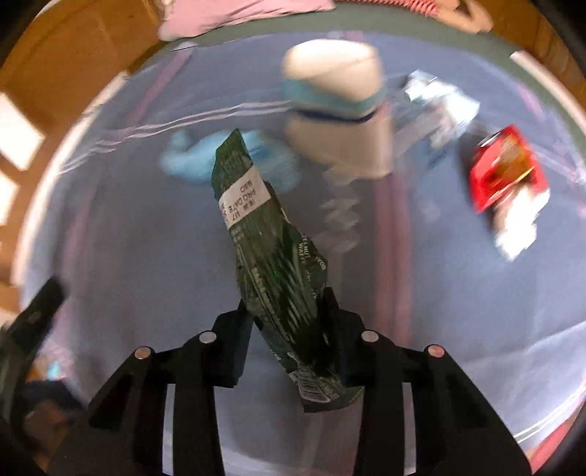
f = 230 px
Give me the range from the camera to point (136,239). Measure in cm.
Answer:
16.8
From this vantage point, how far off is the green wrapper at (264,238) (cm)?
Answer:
8.1
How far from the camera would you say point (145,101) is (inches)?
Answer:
10.9
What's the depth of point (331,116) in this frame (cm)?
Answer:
12.0
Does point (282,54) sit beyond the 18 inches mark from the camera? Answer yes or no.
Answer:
no
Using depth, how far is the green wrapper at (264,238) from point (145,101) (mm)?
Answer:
390
